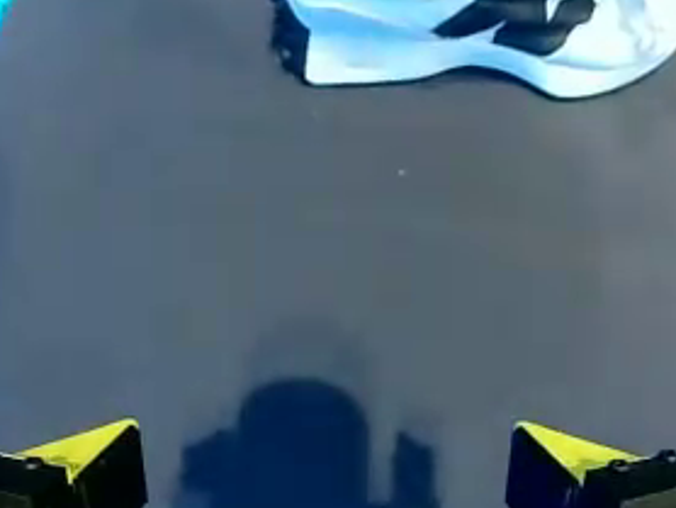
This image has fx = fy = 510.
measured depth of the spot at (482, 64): 11.4 in.
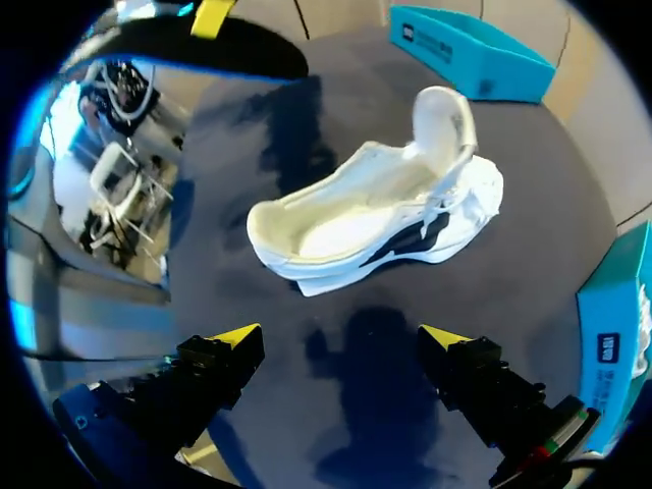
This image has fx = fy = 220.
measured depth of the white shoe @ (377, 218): 9.3 in.
